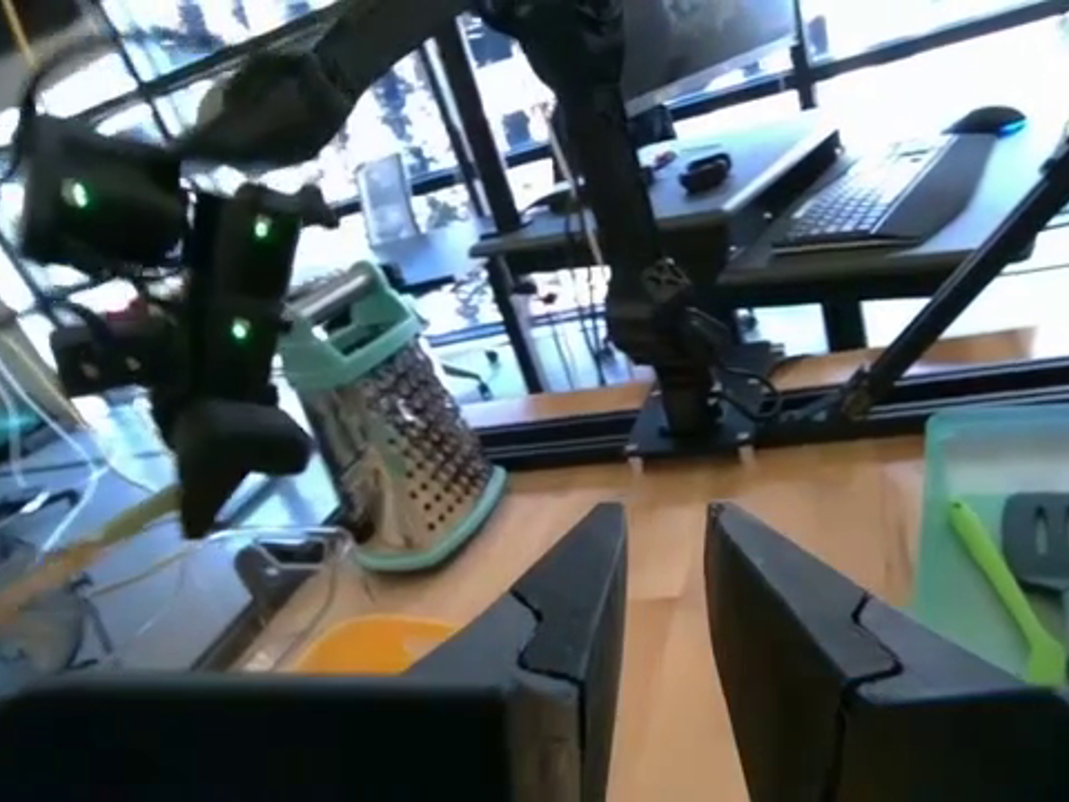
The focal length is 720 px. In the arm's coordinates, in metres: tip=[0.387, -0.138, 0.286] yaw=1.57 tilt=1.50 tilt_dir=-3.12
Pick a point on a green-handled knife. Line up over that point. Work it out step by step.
Green-handled knife: pixel (1045, 669)
Going straight down, the gripper lands: below the picture
Gap right in the picture ≈ 0.173 m
Gap up in the picture ≈ 0.205 m
Picture right, in the arm's axes = (cos(yaw), sin(yaw)) = (cos(1.57), sin(1.57)) = (0.001, 1.000)
Picture up, in the arm's axes = (-sin(yaw), cos(yaw)) = (-1.000, 0.001)
Move = gap right × picture right + gap up × picture up = 0.173 × (0.001, 1.000) + 0.205 × (-1.000, 0.001) = (-0.205, 0.173) m
Target = tip + move = (0.387, -0.138) + (-0.205, 0.173) = (0.182, 0.035) m
Length of the move = √((-0.205)² + 0.173²) = 0.268 m
Lined up already (within 0.02 m)? 0.268 ≥ 0.02, so no
